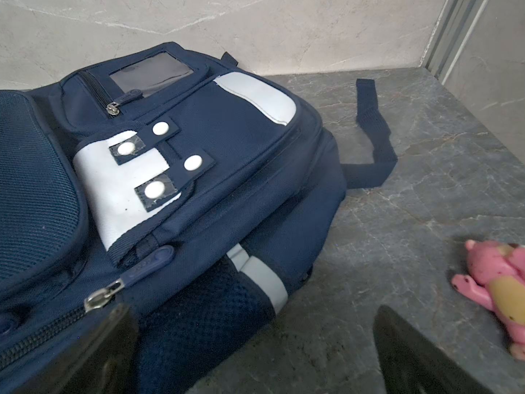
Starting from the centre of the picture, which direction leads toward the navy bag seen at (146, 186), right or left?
left
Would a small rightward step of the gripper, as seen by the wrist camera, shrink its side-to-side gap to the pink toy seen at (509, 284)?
yes
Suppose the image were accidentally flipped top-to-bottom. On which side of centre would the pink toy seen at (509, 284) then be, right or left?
right
